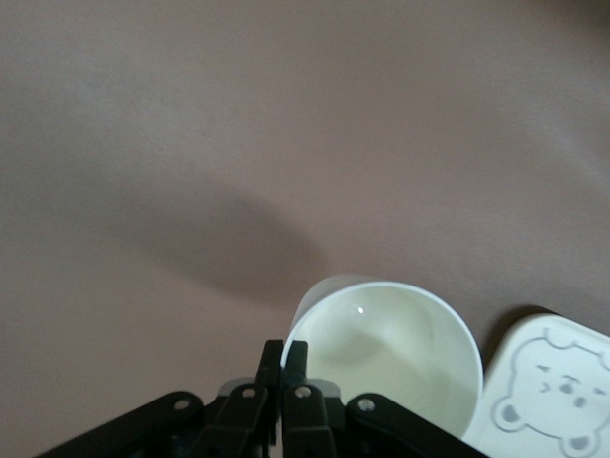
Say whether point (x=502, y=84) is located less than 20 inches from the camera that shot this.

Yes.

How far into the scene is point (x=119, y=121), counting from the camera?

10.9 inches.

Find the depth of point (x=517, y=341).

11.5 inches.

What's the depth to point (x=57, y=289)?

11.4 inches.

